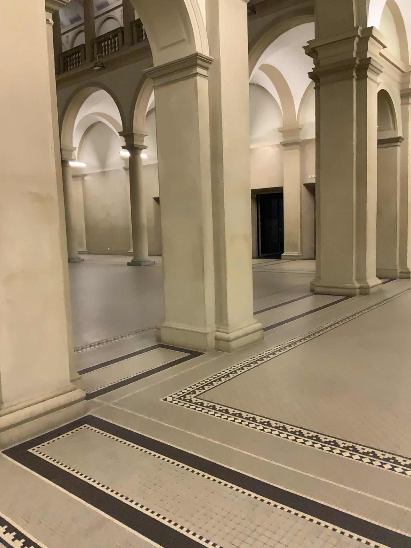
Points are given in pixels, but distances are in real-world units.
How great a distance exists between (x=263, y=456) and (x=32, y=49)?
10.2ft

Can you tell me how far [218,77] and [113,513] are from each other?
4.30 m

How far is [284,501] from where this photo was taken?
236 cm

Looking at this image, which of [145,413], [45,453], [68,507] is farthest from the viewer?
[145,413]

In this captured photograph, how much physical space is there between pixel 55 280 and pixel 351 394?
8.25 feet

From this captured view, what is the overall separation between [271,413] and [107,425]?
1.22 meters

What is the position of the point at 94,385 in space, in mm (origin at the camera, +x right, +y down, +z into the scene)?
(-984, 1046, 4066)

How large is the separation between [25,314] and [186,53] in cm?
330

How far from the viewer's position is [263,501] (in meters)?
2.37

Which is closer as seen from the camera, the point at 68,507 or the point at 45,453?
the point at 68,507

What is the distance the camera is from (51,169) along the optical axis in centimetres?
333

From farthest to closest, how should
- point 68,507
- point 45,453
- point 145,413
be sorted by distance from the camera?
point 145,413
point 45,453
point 68,507

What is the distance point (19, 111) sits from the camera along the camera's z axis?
3125mm

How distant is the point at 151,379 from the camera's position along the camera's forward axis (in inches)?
167

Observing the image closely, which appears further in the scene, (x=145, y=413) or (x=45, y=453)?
(x=145, y=413)

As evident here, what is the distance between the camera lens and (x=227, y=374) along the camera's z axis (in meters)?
4.31

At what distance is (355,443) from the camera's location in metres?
2.93

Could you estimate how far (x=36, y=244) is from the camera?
326cm

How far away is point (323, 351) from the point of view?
490 centimetres

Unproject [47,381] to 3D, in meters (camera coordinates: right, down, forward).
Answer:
(-1.16, 0.83, 3.36)

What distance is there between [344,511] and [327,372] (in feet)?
6.77

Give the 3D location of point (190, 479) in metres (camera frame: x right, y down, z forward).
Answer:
(-0.08, 1.20, 2.59)
